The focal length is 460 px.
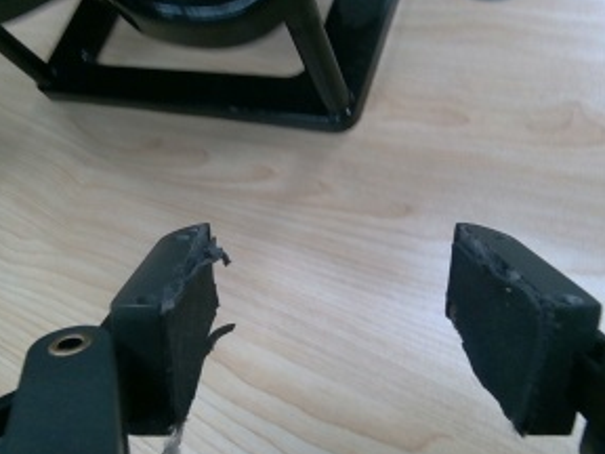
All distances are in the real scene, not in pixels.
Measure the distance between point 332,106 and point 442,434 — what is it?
0.562 ft

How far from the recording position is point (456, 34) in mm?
266

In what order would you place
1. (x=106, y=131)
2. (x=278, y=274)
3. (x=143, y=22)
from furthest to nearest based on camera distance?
(x=106, y=131) → (x=278, y=274) → (x=143, y=22)

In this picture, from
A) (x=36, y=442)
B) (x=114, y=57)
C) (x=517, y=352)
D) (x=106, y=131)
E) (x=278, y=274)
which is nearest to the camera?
(x=36, y=442)

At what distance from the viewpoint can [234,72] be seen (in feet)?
1.015

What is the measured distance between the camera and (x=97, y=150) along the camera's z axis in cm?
32.5

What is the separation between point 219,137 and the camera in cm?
29.4

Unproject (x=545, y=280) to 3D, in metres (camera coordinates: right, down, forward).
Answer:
(0.040, 0.009, 0.076)

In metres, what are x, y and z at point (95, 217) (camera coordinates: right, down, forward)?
(-0.139, -0.006, 0.304)

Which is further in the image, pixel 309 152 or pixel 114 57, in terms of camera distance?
pixel 114 57

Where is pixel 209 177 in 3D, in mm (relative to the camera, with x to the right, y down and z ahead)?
(-59, -31, 285)

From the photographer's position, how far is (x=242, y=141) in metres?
0.286

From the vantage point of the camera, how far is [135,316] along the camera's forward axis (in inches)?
2.72

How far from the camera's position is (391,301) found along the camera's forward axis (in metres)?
0.223

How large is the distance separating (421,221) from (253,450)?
0.140 m

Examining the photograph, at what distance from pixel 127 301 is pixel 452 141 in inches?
8.29

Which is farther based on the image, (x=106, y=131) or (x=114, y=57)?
(x=114, y=57)

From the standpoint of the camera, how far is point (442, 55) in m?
0.264

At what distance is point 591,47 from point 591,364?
0.752ft

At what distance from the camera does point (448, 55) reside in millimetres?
263

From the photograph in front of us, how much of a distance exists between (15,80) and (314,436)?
0.382m

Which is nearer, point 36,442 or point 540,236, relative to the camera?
point 36,442

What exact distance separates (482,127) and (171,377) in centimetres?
21.8
